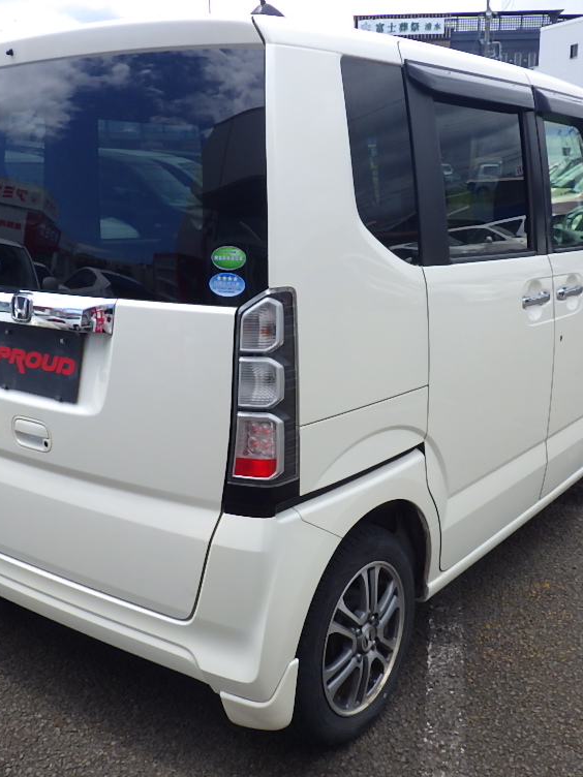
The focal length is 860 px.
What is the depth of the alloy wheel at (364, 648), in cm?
212.4
